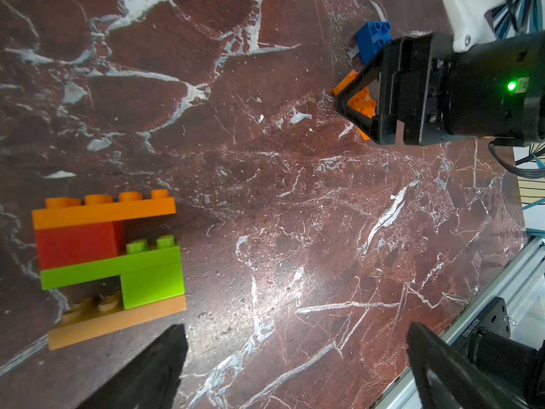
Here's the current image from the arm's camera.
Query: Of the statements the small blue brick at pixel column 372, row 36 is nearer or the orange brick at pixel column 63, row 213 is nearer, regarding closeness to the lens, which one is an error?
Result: the small blue brick is nearer
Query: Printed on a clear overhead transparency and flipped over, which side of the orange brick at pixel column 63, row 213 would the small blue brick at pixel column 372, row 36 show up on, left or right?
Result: left
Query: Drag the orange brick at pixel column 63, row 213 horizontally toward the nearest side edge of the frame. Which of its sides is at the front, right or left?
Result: left
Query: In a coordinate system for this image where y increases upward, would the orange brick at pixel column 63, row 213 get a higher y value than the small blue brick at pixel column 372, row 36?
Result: no
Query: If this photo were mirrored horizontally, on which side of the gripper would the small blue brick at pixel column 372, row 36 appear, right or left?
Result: left
